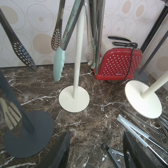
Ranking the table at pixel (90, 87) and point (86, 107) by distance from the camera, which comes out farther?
table at pixel (90, 87)

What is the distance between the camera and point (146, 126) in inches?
15.8

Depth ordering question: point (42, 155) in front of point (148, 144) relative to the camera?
yes

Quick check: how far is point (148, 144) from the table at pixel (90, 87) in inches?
13.7

